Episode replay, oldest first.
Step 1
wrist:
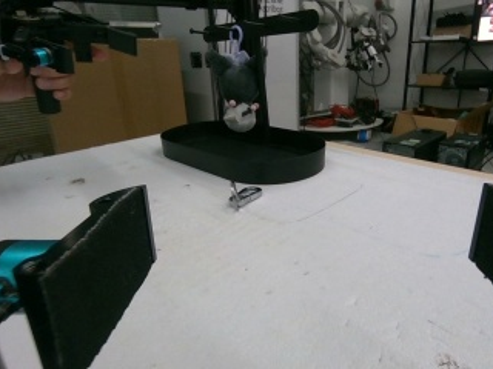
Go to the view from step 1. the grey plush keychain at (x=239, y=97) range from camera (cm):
52
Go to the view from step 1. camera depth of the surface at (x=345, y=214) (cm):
32
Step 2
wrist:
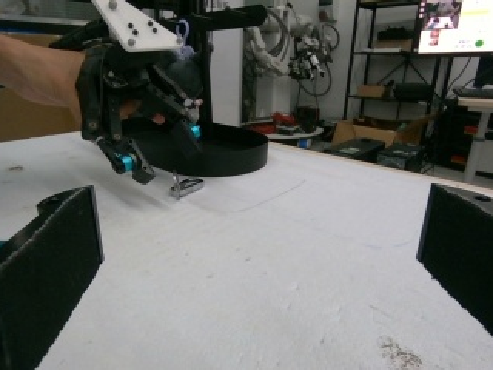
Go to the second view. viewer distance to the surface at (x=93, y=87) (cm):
28
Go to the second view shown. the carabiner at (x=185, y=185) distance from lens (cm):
36
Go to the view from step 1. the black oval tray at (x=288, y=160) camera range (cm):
39
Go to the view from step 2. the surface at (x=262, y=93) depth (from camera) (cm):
316
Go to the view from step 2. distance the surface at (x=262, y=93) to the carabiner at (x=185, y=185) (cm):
294
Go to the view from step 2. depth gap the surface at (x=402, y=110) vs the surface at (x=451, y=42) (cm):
150
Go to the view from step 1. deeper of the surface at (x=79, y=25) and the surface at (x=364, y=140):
surface at (x=364, y=140)
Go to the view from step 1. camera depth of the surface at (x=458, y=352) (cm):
17
